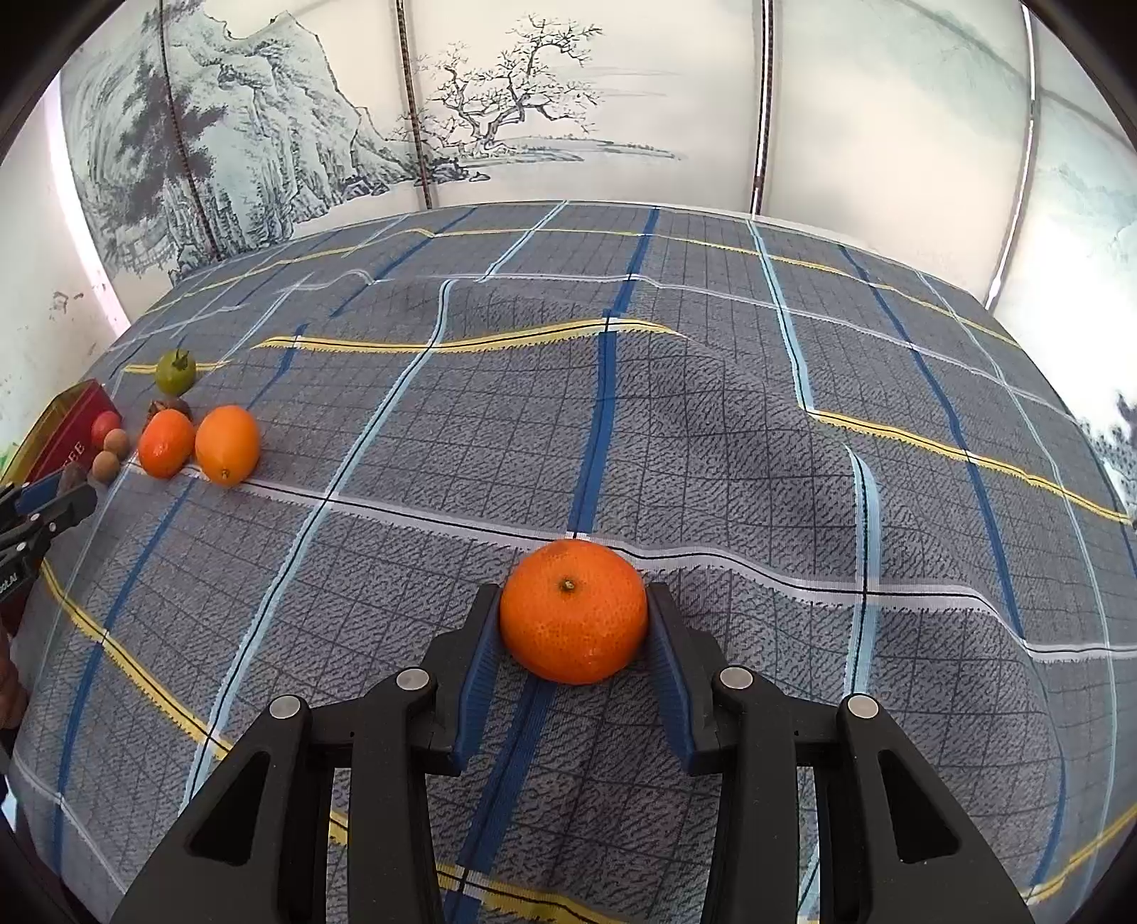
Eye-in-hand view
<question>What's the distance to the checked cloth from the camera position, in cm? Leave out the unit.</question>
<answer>16.1</answer>
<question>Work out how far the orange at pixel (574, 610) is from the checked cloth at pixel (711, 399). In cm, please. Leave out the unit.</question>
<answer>10.2</answer>
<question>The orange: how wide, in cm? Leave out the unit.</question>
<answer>3.7</answer>
